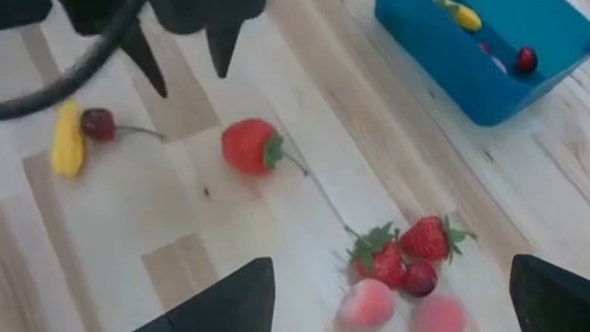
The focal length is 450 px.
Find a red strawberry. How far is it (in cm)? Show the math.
Pixel: (427, 242)
Opposite edges: (417, 223), (451, 254)
Size in the image = √((451 - 417)² + (254 - 223)²) = 46 px
Real size ≈ 3.2 cm
Distance from the camera = focal length · real size / size in the image = 450 · 3.2 / 46 = 31.3 cm
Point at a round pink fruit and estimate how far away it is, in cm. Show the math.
Pixel: (439, 316)
Opposite edges: (413, 318), (464, 318)
Size in the image = 464 - 413 = 51 px
Real size ≈ 3.3 cm
Distance from the camera = focal length · real size / size in the image = 450 · 3.3 / 51 = 29.1 cm
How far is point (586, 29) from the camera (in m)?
0.393
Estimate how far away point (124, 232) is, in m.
0.292
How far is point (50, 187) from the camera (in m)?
0.296
